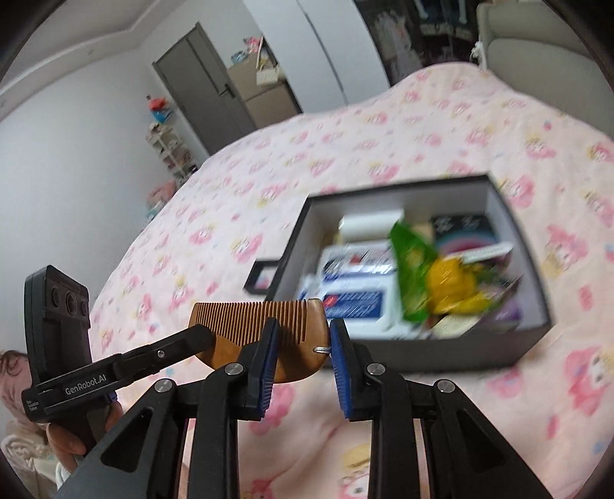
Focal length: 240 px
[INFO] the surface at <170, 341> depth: 0.129 m
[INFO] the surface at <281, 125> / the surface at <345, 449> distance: 1.269 m
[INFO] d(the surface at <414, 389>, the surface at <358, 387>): 0.020 m
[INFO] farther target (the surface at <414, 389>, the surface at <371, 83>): the surface at <371, 83>
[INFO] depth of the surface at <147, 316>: 0.506 m
